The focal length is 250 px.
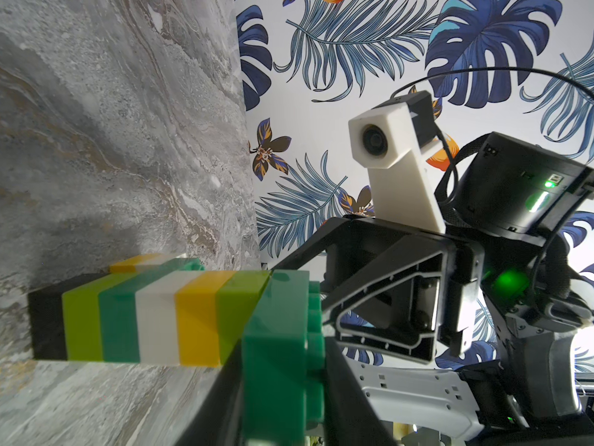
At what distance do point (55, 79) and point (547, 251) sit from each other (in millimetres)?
365

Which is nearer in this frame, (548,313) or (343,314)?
(343,314)

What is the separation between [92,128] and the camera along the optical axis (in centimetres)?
14.5

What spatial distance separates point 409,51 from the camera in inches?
20.59

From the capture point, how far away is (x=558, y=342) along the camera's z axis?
270mm

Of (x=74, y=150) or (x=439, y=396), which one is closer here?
(x=74, y=150)

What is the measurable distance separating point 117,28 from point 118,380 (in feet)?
0.744

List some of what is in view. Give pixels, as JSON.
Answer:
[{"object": "long dark green brick", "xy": [279, 348]}]

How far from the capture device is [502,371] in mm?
327

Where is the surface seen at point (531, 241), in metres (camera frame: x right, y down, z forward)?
(0.190, 0.013, 0.212)

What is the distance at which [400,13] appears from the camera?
0.505 m

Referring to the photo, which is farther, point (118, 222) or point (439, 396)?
point (439, 396)

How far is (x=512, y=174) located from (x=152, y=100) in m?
0.289

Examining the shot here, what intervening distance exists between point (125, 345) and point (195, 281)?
0.128ft

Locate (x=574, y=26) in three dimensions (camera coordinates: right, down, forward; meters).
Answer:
(0.552, -0.367, 0.505)

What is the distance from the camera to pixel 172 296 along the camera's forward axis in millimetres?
110

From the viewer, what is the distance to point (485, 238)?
0.712ft

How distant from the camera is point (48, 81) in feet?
0.393
